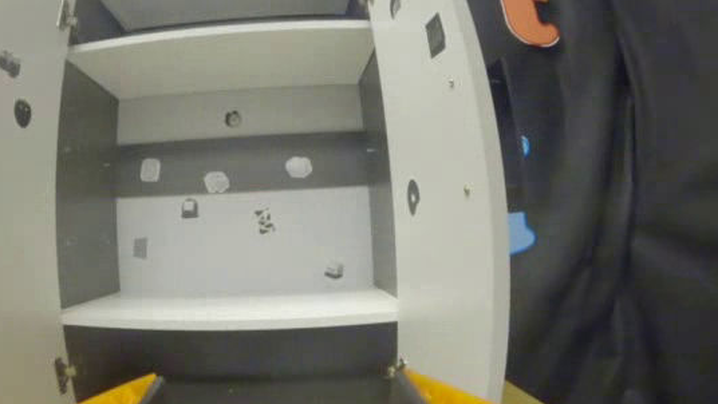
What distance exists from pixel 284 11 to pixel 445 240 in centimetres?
66.5

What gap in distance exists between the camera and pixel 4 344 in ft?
1.03

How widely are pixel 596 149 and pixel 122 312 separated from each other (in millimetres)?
1091

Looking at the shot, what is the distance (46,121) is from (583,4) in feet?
4.30

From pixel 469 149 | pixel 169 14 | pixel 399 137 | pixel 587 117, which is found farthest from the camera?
pixel 587 117

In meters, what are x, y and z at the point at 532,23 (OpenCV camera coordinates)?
(0.481, -0.521, 0.984)

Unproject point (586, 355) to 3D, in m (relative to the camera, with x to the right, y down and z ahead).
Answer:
(0.650, 0.464, 1.004)

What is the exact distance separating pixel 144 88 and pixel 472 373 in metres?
0.78

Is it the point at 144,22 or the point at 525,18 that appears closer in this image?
the point at 144,22

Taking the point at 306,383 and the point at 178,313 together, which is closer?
the point at 178,313

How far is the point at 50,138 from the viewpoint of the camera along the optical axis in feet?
1.53

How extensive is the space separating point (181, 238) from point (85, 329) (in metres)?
0.31

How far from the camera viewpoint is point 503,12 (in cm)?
98.1

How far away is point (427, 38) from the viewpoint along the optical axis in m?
0.39

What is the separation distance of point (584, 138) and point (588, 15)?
421 millimetres

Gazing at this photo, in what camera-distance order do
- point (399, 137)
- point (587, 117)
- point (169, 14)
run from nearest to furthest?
1. point (399, 137)
2. point (169, 14)
3. point (587, 117)

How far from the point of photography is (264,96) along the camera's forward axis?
2.760 feet

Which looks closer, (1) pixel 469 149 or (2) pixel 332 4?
(1) pixel 469 149

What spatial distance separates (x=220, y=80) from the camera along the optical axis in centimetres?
75.6

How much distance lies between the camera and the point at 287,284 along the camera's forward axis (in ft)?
2.73

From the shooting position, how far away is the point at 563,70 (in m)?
0.99

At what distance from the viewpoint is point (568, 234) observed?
97.2 cm

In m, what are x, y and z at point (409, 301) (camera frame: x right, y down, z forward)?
(0.065, 0.137, 0.512)
